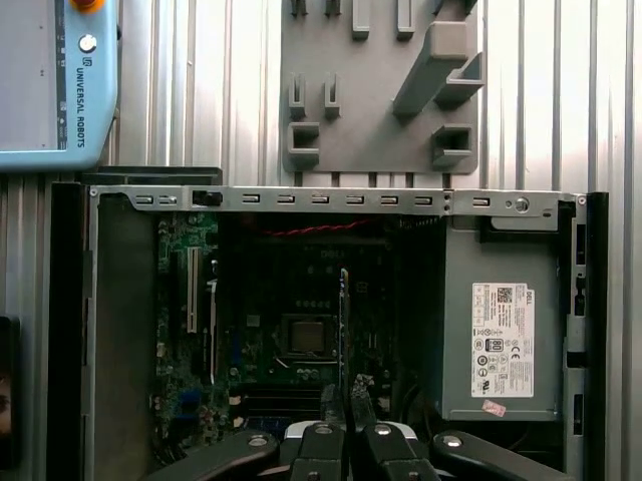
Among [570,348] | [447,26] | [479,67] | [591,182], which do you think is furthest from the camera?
[591,182]

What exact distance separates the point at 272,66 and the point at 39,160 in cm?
25.2

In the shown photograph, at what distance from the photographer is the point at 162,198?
0.251 m

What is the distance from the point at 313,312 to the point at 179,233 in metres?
0.158

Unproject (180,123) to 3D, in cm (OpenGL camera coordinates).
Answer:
(-14.9, 13.0, -42.2)

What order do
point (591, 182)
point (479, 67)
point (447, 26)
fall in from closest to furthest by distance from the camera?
point (447, 26) → point (479, 67) → point (591, 182)

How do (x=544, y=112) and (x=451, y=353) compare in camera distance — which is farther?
(x=544, y=112)

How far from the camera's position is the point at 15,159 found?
38.7 cm

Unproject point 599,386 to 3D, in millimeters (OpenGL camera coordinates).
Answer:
(180, -91, -254)

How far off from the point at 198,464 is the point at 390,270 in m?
0.331

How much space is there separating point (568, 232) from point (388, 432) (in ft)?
0.700

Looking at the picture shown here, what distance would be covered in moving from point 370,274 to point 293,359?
0.383 feet

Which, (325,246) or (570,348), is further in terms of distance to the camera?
(325,246)

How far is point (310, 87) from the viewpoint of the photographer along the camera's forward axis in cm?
41.7

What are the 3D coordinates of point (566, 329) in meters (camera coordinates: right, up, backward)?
(0.163, -0.055, -0.261)

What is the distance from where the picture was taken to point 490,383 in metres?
0.267

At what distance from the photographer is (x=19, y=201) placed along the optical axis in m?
0.418

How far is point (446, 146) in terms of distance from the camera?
1.338ft

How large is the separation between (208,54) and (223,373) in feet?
1.102

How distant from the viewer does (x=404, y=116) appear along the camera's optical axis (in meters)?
0.418

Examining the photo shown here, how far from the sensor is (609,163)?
423 mm

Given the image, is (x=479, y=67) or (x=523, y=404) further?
(x=479, y=67)

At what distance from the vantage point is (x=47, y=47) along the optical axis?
0.393m
